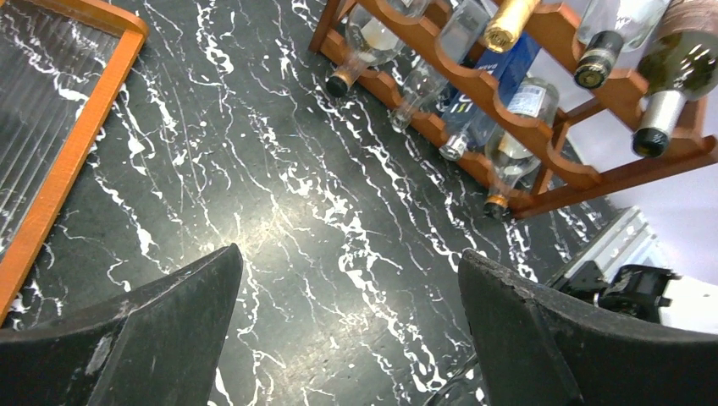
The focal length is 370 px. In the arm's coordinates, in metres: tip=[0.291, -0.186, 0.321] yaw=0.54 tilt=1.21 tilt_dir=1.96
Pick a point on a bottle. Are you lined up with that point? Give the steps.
Bottle: at (679, 63)
Spot straight below the gripper: (246, 294)
Offset right in the image ≈ 0.371 m
Offset up in the image ≈ 0.223 m
Image right, in the arm's axes = (cos(yaw), sin(yaw)) = (cos(0.54), sin(0.54)) = (0.858, 0.514)
Image up, in the arm's axes = (-sin(yaw), cos(yaw)) = (-0.514, 0.858)
Move = offset right × image right + offset up × image up = 0.371 × (0.858, 0.514) + 0.223 × (-0.514, 0.858) = (0.204, 0.382) m
Target = tip + move = (0.291, -0.186) + (0.204, 0.382) = (0.495, 0.196) m
Length of the move = √(0.204² + 0.382²) = 0.433 m
Lined up (within 0.02 m)? 0.433 ≥ 0.02, so no
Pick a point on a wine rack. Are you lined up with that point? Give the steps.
Wine rack: at (555, 21)
Spot straight below the gripper: (246, 294)
Offset right in the image ≈ 0.230 m
Offset up in the image ≈ 0.245 m
Image right, in the arm's axes = (cos(yaw), sin(yaw)) = (cos(0.54), sin(0.54)) = (0.858, 0.514)
Image up, in the arm's axes = (-sin(yaw), cos(yaw)) = (-0.514, 0.858)
Move = offset right × image right + offset up × image up = 0.230 × (0.858, 0.514) + 0.245 × (-0.514, 0.858) = (0.071, 0.328) m
Target = tip + move = (0.291, -0.186) + (0.071, 0.328) = (0.362, 0.142) m
Length of the move = √(0.071² + 0.328²) = 0.336 m
Lined up (within 0.02 m)? 0.336 ≥ 0.02, so no
